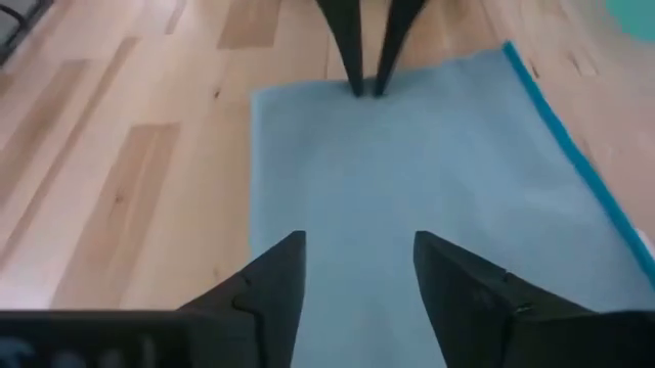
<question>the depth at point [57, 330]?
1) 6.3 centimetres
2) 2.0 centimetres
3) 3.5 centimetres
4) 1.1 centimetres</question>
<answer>3)</answer>
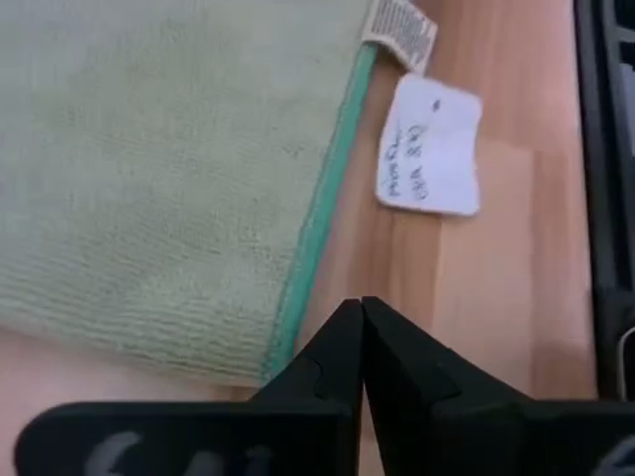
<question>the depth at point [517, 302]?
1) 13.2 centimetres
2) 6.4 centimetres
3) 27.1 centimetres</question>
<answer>1)</answer>
